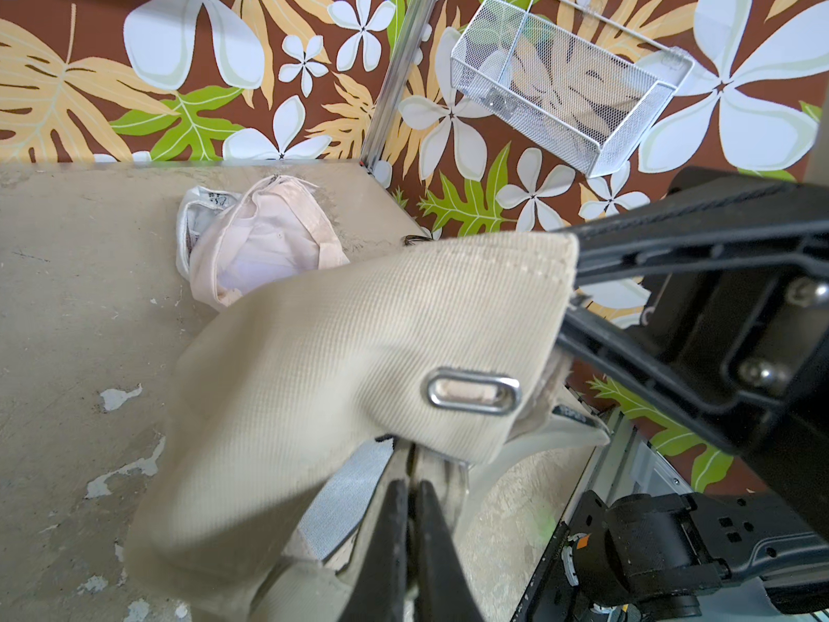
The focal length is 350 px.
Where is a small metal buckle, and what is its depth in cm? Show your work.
Position in the image: (445, 381)
Edges: (425, 385), (521, 398)
Span in the image = √((521 − 425)² + (398 − 385)²) = 97 px
True span ≈ 2.4 cm
Depth = focal length × true span / span in the image = 350 × 2.4 / 97 = 8.7 cm
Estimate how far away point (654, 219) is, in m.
0.090
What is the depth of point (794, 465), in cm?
8.6
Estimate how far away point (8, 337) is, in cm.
31.2
